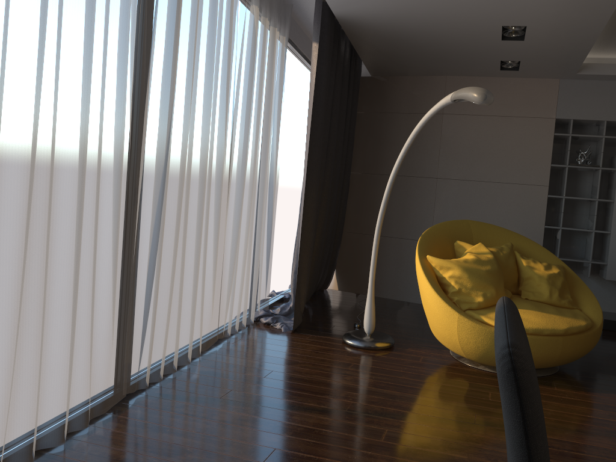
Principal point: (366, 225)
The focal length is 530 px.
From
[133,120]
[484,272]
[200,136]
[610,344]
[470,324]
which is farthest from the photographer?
[610,344]

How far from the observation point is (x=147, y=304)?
2683 mm

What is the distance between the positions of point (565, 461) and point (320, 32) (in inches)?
140

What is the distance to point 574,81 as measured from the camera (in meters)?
5.39

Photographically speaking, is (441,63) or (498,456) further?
(441,63)

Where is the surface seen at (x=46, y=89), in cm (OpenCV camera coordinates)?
(-117, -50, 193)

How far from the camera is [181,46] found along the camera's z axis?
2.87m

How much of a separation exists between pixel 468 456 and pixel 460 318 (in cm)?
113

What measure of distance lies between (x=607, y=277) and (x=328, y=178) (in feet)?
9.82

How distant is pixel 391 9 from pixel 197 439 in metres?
3.10

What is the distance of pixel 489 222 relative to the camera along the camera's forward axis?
222 inches

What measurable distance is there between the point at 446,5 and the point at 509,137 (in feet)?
7.16

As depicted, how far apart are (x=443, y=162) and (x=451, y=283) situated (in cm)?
235

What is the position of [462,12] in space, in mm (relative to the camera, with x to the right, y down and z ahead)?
(698, -1533, 3812)

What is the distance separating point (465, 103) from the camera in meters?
5.66

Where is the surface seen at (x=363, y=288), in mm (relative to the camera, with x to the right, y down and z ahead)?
(-37, 724, 6113)

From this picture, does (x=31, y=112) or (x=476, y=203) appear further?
(x=476, y=203)

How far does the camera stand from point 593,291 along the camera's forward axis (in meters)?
5.77

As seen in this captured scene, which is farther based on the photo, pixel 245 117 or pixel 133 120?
pixel 245 117

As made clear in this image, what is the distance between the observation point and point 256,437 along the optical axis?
237 centimetres

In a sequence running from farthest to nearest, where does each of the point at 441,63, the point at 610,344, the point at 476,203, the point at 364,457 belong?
the point at 476,203 → the point at 441,63 → the point at 610,344 → the point at 364,457

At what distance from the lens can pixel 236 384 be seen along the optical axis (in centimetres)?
300

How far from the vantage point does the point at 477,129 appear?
5.63 meters
